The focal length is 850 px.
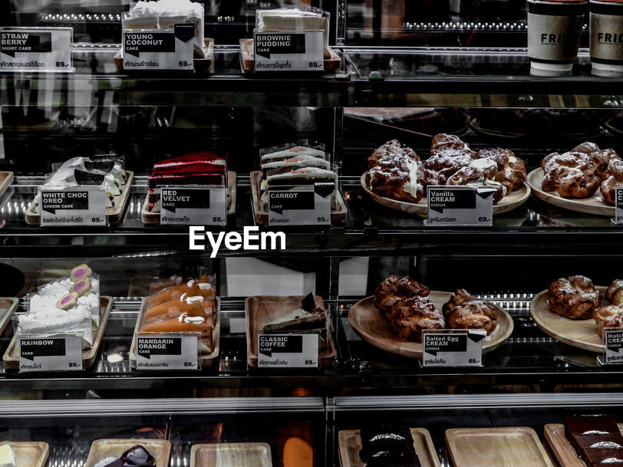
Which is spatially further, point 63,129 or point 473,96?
point 63,129

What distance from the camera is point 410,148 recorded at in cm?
297

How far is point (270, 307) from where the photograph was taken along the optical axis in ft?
9.85

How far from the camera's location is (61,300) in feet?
9.30

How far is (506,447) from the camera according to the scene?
3153mm

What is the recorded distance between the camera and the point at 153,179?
2.65 meters

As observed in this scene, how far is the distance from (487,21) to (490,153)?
0.55 meters

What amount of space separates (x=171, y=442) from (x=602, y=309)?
163 centimetres

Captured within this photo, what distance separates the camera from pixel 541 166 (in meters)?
3.08

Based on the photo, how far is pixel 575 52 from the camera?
8.06 ft

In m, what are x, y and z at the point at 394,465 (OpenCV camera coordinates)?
(0.28, 0.77, 2.80)

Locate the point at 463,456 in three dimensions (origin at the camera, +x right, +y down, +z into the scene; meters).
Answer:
(0.55, 0.81, 3.07)

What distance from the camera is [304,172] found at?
2616mm

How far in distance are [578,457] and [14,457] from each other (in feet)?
6.45

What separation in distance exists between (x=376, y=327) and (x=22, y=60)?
4.65 feet

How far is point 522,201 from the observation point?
276cm

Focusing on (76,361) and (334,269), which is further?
(334,269)

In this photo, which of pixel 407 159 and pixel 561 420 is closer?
pixel 407 159

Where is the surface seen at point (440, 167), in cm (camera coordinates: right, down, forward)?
(42, -21, 275)

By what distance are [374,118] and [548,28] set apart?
0.89 meters

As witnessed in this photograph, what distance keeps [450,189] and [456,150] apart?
325 millimetres
